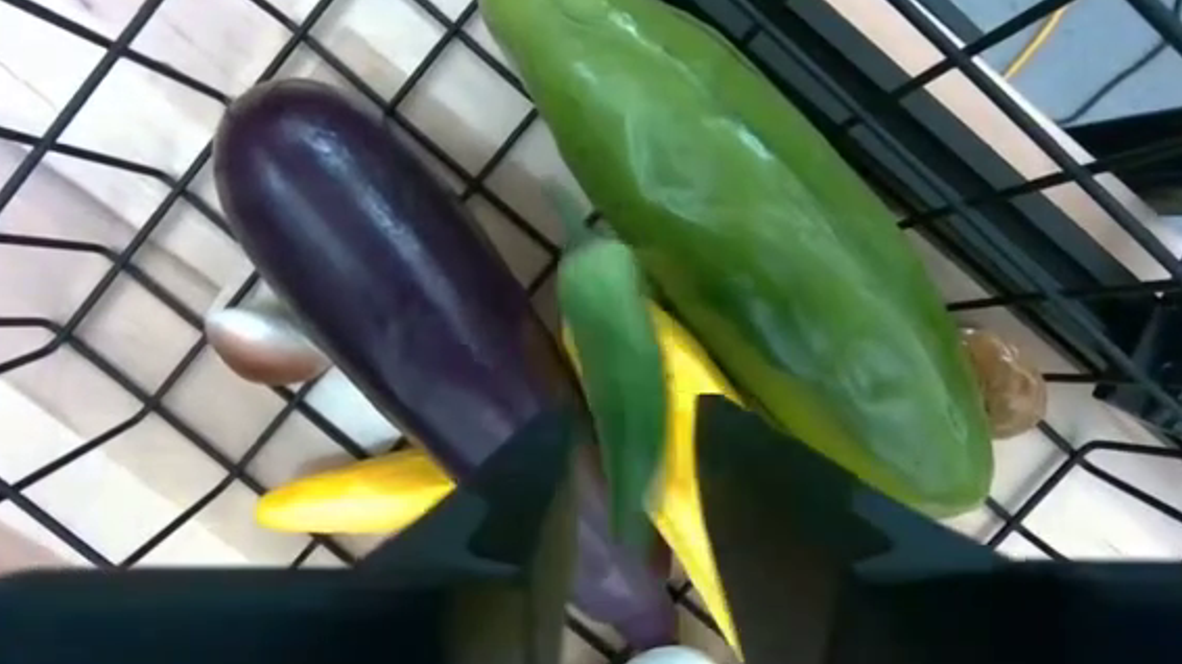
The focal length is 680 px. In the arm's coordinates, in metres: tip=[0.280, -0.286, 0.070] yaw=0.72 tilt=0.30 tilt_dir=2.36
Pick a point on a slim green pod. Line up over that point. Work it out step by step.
Slim green pod: pixel (612, 391)
Spot straight below the gripper: (643, 396)
Offset right in the picture ≈ -0.006 m
Offset up in the picture ≈ 0.000 m
Picture right, in the arm's axes = (cos(yaw), sin(yaw)) = (cos(0.72), sin(0.72)) = (0.752, 0.659)
Picture up, in the arm's axes = (-sin(yaw), cos(yaw)) = (-0.659, 0.752)
Move = offset right · picture right + offset up · picture up = -0.006 · (0.752, 0.659) + 0.000 · (-0.659, 0.752) = (-0.005, -0.004) m
Goal = tip + move = (0.280, -0.286) + (-0.005, -0.004) = (0.275, -0.290) m
Distance to move = √((-0.005)² + (-0.004)²) = 0.006 m
Lined up before the move (within 0.02 m)? 0.006 < 0.02, so yes
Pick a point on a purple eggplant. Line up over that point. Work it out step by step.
Purple eggplant: pixel (385, 280)
Spot straight below the gripper: (643, 396)
Offset right in the picture ≈ -0.054 m
Offset up in the picture ≈ 0.023 m
Picture right, in the arm's axes = (cos(yaw), sin(yaw)) = (cos(0.72), sin(0.72)) = (0.752, 0.659)
Picture up, in the arm's axes = (-sin(yaw), cos(yaw)) = (-0.659, 0.752)
Move = offset right · picture right + offset up · picture up = -0.054 · (0.752, 0.659) + 0.023 · (-0.659, 0.752) = (-0.056, -0.018) m
Goal = tip + move = (0.280, -0.286) + (-0.056, -0.018) = (0.224, -0.304) m
Distance to move = √((-0.056)² + (-0.018)²) = 0.059 m
Lined up before the move (within 0.02 m)? 0.059 ≥ 0.02, so no
